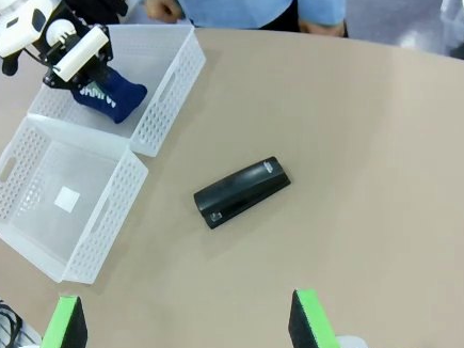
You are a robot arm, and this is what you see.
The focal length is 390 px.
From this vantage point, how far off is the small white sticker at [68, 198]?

Around 645 millimeters.

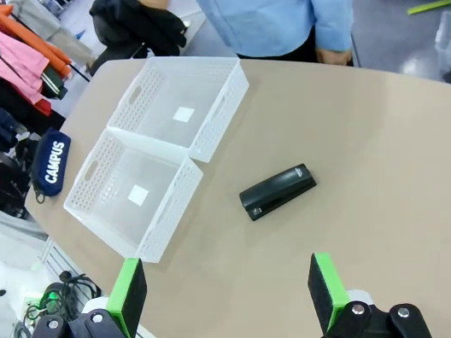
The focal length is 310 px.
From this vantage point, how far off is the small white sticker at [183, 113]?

Around 692 millimeters.

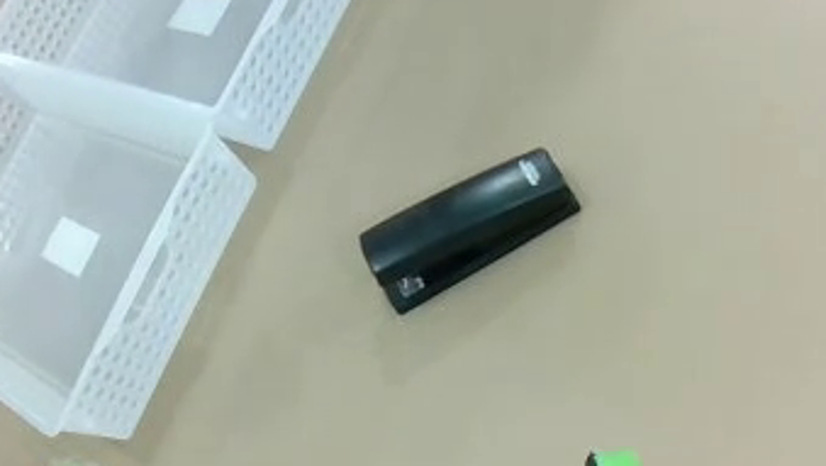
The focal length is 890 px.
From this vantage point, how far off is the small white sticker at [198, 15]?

Around 679 millimeters.

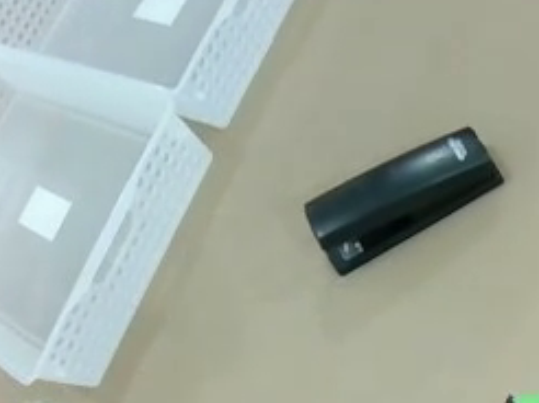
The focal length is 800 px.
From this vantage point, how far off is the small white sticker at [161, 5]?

Around 681 millimeters.

